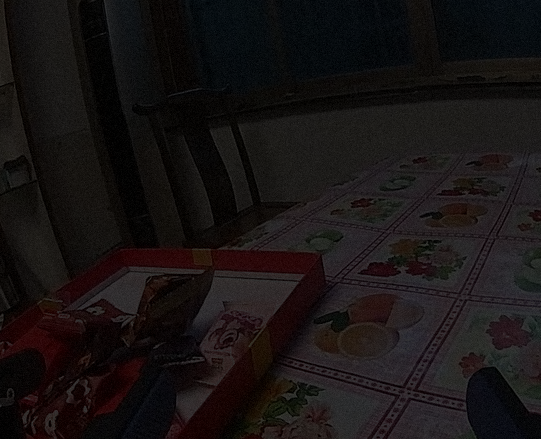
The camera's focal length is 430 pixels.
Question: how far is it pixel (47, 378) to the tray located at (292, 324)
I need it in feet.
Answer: about 0.6 feet

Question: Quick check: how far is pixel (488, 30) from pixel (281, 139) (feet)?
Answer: about 3.2 feet

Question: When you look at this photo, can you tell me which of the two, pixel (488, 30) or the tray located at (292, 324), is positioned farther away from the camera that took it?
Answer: pixel (488, 30)

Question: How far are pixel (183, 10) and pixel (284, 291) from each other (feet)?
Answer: about 7.1 feet

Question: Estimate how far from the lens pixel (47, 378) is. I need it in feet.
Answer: about 0.9 feet

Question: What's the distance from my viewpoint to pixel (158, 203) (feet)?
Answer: about 6.7 feet

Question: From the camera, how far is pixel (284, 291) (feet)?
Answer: about 1.2 feet

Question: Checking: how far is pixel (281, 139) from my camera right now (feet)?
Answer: about 6.1 feet

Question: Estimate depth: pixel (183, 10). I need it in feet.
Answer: about 6.9 feet

